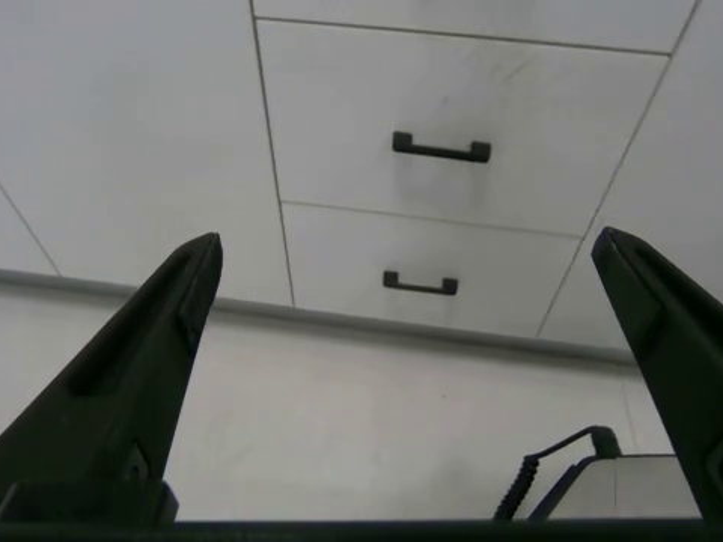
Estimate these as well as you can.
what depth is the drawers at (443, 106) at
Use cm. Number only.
50.1
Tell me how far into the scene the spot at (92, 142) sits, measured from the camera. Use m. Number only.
0.611
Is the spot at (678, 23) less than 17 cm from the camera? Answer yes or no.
no
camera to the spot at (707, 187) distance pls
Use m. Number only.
0.519
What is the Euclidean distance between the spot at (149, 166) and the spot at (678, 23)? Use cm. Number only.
57.3
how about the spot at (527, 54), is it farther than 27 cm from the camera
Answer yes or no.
yes
